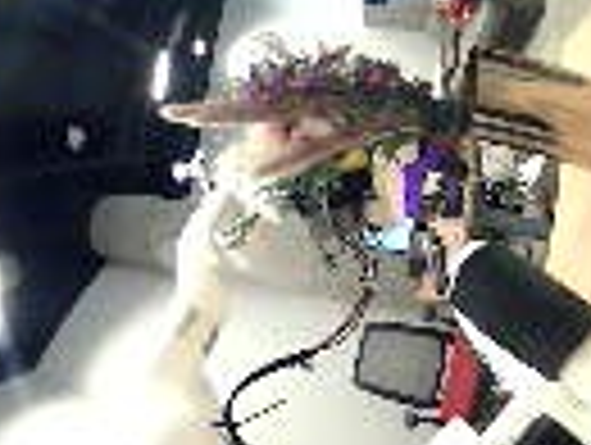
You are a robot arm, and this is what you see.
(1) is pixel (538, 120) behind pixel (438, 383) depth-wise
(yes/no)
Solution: No
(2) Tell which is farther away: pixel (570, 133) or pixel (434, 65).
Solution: Pixel (434, 65)
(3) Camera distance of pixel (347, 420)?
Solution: Approximately 6.2 ft
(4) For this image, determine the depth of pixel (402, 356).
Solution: Approximately 5.9 ft
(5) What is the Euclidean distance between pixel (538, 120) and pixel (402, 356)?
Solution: Approximately 5.8 ft
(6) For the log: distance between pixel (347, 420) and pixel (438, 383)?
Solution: Approximately 2.1 ft
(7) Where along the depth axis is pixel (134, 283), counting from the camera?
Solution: Approximately 10.4 ft
